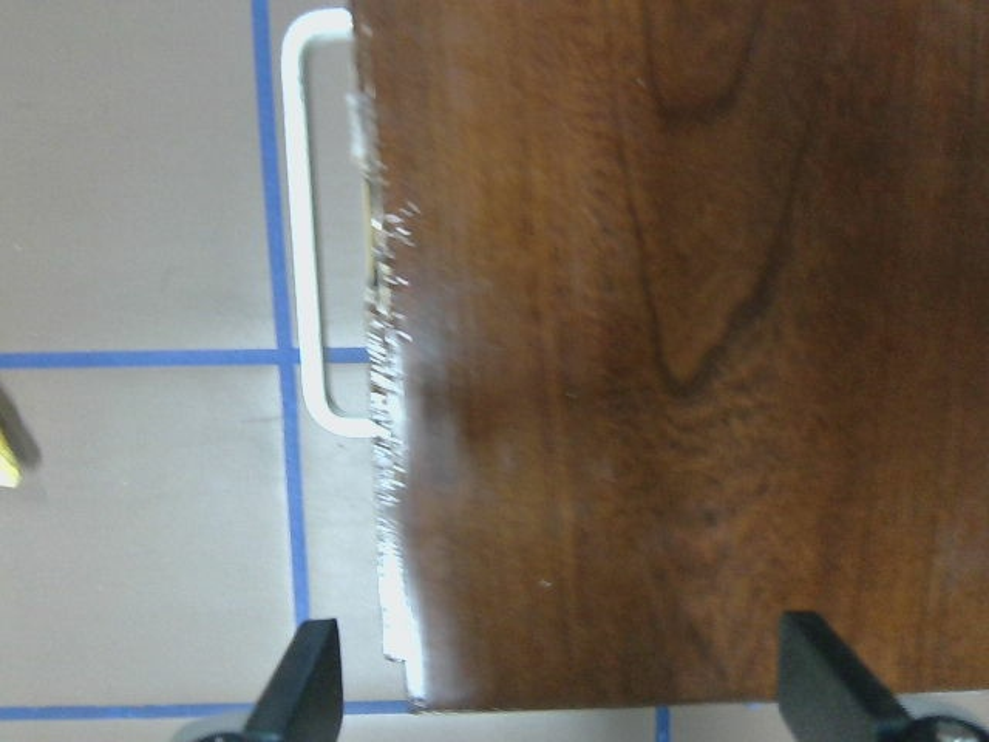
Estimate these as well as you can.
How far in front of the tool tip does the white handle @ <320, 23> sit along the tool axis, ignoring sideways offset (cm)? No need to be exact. About 14 centimeters.
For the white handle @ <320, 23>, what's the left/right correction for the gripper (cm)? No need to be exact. Looks like 8 centimeters left.
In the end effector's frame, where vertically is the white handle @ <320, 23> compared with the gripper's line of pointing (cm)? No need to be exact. The white handle @ <320, 23> is 18 centimeters up.
